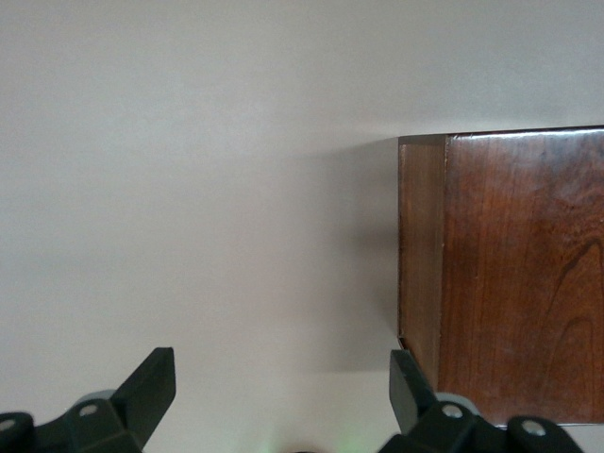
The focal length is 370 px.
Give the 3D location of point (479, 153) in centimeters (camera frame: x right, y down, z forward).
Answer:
(17.4, -7.7, 36.3)

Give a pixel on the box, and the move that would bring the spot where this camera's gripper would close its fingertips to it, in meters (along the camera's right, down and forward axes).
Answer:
[519,274], offset (0.241, -0.015, 0.225)

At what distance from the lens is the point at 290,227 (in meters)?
0.602

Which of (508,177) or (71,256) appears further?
(71,256)

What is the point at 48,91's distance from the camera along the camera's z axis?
56.1cm

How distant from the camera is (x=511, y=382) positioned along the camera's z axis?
1.380 ft

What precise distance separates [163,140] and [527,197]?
19.89 inches

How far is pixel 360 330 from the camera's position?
641mm

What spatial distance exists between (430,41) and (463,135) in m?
0.247

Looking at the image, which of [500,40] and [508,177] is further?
[500,40]

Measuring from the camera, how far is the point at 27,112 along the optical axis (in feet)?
1.867

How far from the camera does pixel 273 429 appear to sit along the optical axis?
69.4cm

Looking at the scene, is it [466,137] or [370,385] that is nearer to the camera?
[466,137]

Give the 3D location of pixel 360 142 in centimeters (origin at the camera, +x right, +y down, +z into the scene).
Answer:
(8.7, -13.6, 56.8)

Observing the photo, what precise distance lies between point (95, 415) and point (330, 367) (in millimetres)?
599

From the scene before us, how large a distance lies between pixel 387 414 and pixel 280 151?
0.518 meters

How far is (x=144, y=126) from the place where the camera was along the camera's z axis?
1.869 ft

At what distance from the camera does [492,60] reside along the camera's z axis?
0.535 metres
